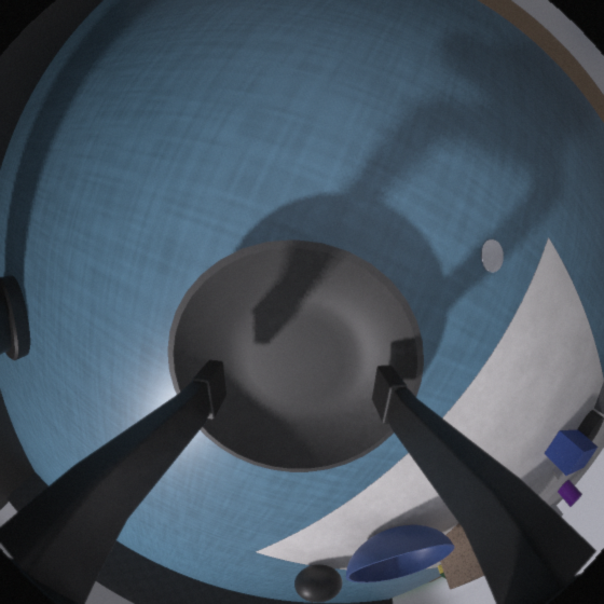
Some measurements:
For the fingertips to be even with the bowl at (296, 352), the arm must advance 1.9 cm.
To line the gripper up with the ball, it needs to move 1.7 cm right.
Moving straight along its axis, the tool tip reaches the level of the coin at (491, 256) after 1.8 cm.
